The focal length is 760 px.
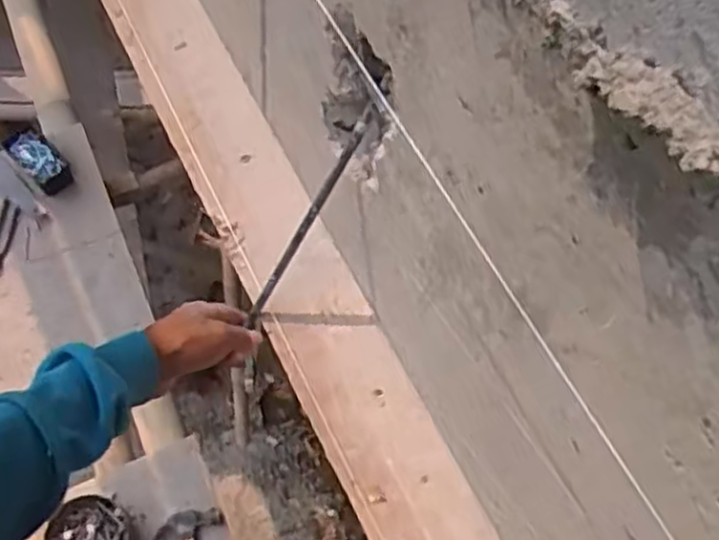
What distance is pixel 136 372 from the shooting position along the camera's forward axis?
0.569 metres

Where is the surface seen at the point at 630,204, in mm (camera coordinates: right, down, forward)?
(105, -26, 305)

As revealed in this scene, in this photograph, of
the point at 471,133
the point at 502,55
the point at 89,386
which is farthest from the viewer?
the point at 89,386

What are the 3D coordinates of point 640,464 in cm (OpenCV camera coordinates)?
(13.0, 9.1, 37.3)

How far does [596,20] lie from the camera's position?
287 millimetres

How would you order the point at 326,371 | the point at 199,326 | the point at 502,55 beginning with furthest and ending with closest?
the point at 326,371
the point at 199,326
the point at 502,55

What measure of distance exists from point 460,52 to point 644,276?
0.138m

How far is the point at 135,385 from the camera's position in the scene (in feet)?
1.877

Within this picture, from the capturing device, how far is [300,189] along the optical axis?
0.713 metres

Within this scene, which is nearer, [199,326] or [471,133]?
[471,133]

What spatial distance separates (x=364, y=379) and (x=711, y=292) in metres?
0.399

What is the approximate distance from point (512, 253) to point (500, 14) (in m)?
0.127

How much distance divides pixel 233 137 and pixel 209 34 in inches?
5.04

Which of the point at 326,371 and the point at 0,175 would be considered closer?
the point at 326,371

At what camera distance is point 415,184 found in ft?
1.591

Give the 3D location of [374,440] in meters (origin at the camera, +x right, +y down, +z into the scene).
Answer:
(0.011, 0.141, 0.647)

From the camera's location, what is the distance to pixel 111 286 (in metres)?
1.428

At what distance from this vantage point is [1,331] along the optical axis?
1377 mm

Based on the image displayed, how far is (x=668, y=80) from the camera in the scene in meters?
0.264

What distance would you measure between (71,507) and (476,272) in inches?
39.61

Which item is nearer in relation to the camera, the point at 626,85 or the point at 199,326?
the point at 626,85

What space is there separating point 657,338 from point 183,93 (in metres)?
0.599

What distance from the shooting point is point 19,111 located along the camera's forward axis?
97.03 inches
